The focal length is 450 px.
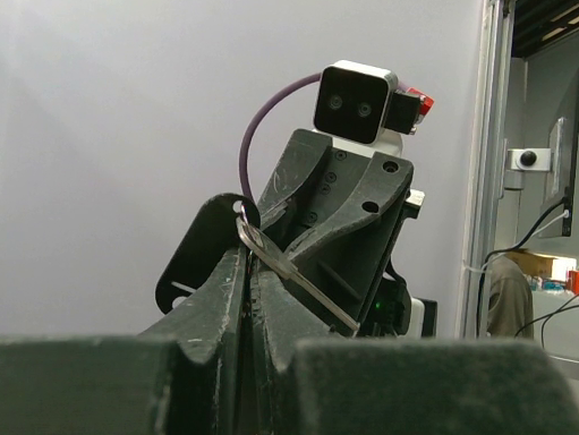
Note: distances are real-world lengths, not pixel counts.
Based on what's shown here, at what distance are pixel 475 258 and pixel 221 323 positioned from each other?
0.760m

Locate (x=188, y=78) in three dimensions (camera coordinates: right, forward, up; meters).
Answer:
(-0.164, 0.706, 0.226)

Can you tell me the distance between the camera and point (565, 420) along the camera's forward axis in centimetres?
3.3

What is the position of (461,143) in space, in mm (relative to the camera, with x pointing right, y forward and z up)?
(299, 797, 130)

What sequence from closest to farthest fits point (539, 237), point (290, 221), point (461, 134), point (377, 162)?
point (290, 221), point (377, 162), point (539, 237), point (461, 134)

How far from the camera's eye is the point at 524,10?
3.863 metres

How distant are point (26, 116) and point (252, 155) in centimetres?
36.4

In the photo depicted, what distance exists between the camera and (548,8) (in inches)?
146.33

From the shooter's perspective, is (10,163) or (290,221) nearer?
(290,221)

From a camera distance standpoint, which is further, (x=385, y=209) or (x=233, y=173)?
(x=233, y=173)

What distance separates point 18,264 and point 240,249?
0.674 meters

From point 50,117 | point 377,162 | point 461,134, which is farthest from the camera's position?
point 461,134

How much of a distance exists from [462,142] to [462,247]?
184 mm

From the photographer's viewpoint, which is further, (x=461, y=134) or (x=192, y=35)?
(x=461, y=134)

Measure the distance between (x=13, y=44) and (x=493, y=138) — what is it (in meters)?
0.805

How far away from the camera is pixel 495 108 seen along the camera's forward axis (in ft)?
2.565

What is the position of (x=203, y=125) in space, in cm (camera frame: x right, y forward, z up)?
(-14.1, 71.3, 15.0)

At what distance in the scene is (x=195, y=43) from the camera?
707 mm

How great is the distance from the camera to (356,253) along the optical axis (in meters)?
0.222

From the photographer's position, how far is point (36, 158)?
2.196 feet

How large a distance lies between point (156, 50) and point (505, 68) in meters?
0.591

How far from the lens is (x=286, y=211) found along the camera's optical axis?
7.91 inches

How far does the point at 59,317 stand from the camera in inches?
26.90
